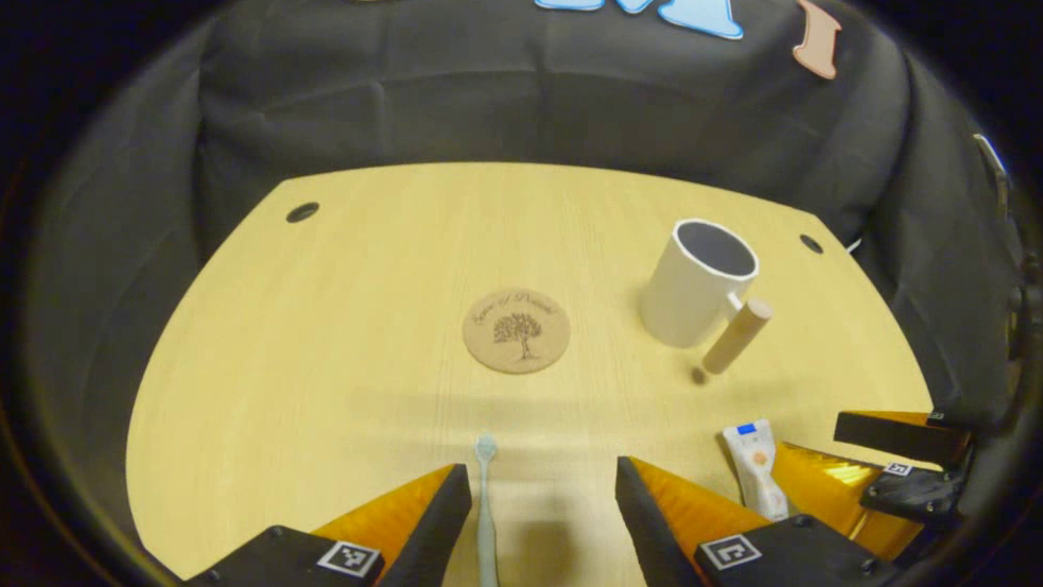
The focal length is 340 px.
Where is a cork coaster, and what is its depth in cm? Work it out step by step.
Position in the image: (516, 329)
Opposite edges: (463, 331), (570, 331)
Size in the image = 570 - 463 = 107 px
Real size ≈ 10.3 cm
Distance = focal length * real size / size in the image = 340 * 10.3 / 107 = 32.7 cm
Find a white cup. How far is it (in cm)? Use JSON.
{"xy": [723, 252], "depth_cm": 29.3}
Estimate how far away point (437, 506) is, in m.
0.104
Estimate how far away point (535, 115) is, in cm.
53.4
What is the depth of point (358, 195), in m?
0.491
